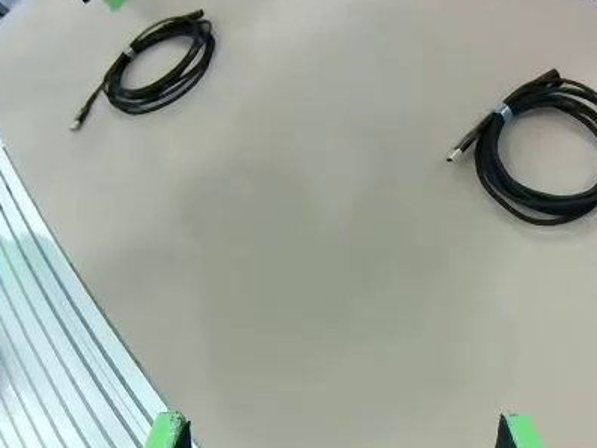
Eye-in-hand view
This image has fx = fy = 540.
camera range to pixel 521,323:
37.8 centimeters
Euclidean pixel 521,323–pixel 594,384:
7.3 centimeters
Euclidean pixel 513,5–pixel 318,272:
36.4 centimeters
